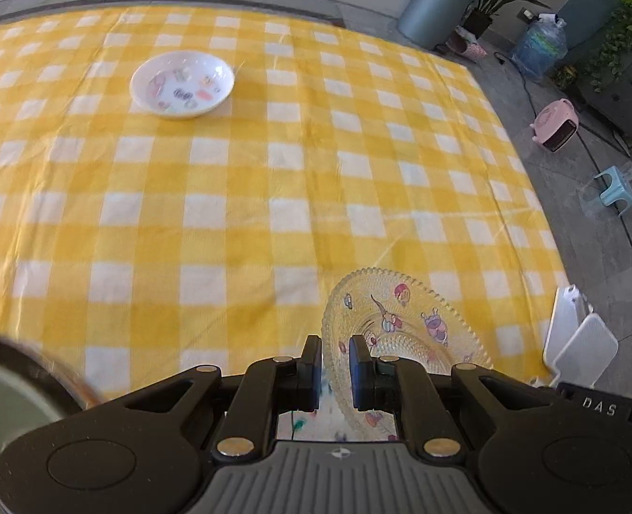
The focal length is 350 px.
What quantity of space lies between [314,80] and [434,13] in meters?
1.303

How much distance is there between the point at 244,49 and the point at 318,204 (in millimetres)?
216

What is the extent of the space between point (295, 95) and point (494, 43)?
7.078ft

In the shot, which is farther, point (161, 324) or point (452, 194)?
point (452, 194)

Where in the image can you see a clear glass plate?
[403,323]

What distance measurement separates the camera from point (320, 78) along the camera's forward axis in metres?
0.353

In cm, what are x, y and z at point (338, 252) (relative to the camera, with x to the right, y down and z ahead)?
(1.7, -0.4, 26.7)

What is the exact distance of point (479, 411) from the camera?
0.232 ft

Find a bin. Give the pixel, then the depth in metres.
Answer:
(436, 2), 1.144 metres

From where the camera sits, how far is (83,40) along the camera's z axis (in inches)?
11.14

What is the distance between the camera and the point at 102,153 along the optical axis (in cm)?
23.9

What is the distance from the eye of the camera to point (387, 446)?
2.35 inches

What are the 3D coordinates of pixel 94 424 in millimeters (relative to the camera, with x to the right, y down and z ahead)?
(-49, 36, 59)

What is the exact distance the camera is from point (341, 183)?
29.7 cm

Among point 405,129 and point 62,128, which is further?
point 405,129

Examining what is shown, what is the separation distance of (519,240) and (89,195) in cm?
41.7

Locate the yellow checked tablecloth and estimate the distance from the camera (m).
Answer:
[244, 191], 0.265 m

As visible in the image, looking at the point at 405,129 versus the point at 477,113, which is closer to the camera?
the point at 405,129

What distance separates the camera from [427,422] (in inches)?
2.62

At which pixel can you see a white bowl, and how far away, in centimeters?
(183, 84), 28.9 centimeters

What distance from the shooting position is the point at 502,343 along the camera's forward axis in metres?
0.280
